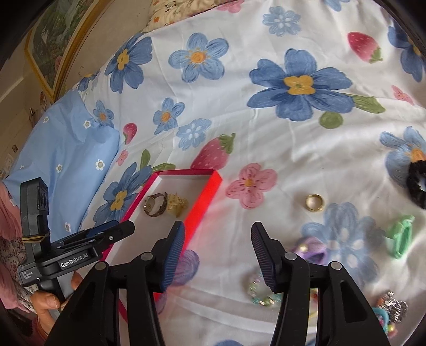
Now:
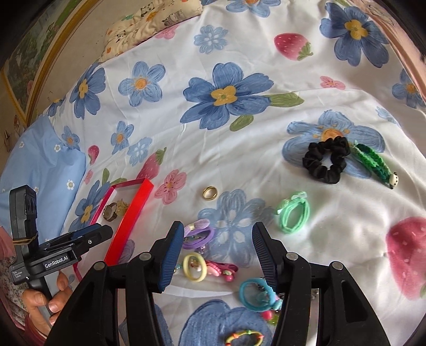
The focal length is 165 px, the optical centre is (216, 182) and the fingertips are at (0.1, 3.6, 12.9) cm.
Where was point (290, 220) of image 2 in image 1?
[401, 245]
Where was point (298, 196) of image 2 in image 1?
[408, 220]
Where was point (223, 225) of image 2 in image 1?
[335, 246]
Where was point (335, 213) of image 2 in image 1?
[425, 239]
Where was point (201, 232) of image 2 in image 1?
[314, 255]
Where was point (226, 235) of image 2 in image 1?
[339, 258]
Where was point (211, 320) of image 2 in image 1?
out of view
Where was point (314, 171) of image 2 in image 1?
[418, 194]
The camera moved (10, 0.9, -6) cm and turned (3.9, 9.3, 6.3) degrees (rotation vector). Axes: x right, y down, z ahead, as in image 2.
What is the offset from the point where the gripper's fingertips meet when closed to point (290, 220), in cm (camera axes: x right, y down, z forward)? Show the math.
Same point in image 1: (401, 245)
Lens distortion: too large to triangulate
Estimated depth: about 16.3 cm
Right of the camera: about 8.1 cm
Down from the camera: about 4.1 cm
Offset = (right, down, depth) - fingertips = (8.1, 4.1, 16.3) - (0.1, 3.6, 12.9) = (8.0, 0.5, 3.4) cm
Would the fingertips close on that exact spot? no
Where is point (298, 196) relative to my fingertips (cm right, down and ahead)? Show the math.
Same point in image 1: (408, 220)
Lens distortion: too large to triangulate
Estimated depth: about 16.3 cm
Right of the camera: about 9.0 cm
Down from the camera: about 1.5 cm
Offset = (right, down, depth) - fingertips = (9.0, 1.5, 16.3) - (0.1, 3.6, 12.9) = (8.9, -2.1, 3.4) cm
Would the fingertips close on that exact spot? no
